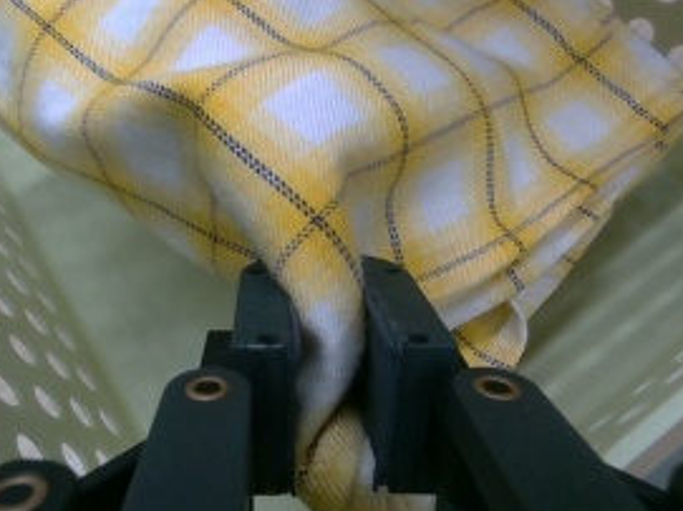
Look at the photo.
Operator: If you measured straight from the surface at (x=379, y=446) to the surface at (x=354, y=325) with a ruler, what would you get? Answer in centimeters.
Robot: It comes to 1.8 centimeters.
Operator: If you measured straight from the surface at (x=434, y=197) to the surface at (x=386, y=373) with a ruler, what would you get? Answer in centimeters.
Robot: It comes to 4.4 centimeters.
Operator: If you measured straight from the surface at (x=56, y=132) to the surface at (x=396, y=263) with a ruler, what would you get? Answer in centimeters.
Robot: It comes to 7.0 centimeters.
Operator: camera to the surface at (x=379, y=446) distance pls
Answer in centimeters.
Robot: I'd say 8.2 centimeters.
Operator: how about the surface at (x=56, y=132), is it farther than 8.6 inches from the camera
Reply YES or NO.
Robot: NO
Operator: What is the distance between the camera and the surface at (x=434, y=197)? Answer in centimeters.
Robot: I'd say 11.0 centimeters.
